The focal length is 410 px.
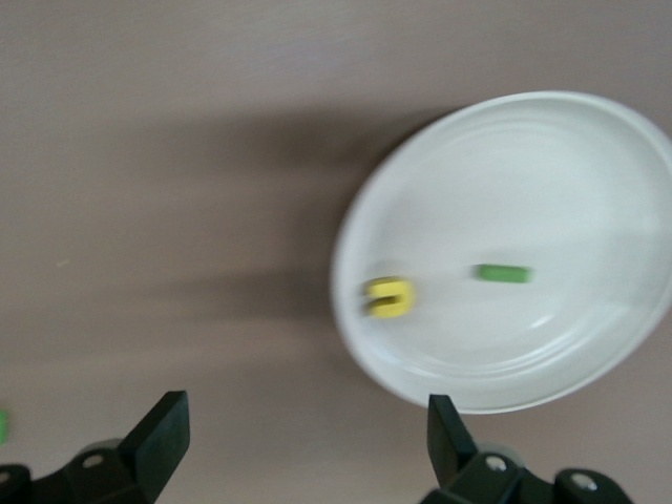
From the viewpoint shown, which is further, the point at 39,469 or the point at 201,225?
the point at 39,469

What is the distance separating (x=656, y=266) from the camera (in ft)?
0.769

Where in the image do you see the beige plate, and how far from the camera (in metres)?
(588, 138), 0.211 metres

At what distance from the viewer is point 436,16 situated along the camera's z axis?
19.6 cm

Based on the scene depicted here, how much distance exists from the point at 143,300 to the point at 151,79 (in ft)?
0.430

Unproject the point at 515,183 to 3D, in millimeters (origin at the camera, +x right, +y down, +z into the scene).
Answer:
(98, -39, 226)

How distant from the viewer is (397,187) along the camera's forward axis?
0.218 metres

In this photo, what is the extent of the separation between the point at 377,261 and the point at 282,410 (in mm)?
136

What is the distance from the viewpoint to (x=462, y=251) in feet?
0.792

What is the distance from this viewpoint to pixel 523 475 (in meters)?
0.101

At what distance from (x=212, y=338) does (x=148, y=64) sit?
6.46 inches

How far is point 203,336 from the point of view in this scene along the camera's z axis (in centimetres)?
26.6

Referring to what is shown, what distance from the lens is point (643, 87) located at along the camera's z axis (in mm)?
211

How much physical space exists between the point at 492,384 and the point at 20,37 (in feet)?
1.081

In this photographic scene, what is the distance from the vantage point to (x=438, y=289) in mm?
250

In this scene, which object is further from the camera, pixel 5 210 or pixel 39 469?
pixel 39 469

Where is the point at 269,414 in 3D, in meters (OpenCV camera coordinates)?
(-0.050, 0.117, 0.294)

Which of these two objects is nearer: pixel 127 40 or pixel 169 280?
pixel 127 40
